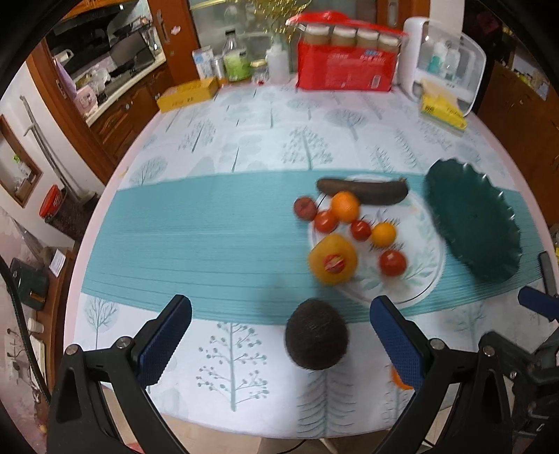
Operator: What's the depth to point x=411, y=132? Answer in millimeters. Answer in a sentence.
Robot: The z-distance from the camera to point x=411, y=132 is 368 mm.
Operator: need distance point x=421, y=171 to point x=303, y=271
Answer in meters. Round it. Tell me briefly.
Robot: Straight-line distance, point x=421, y=171 to point x=303, y=271: 0.28 m.
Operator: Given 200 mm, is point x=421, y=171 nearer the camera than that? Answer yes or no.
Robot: No.
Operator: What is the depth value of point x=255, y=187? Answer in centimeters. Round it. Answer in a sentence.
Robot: The distance between the lens and point x=255, y=187 is 32 cm.
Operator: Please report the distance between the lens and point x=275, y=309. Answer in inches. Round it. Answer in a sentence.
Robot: The depth of point x=275, y=309 is 9 in.
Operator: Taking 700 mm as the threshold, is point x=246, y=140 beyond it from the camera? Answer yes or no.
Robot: No.
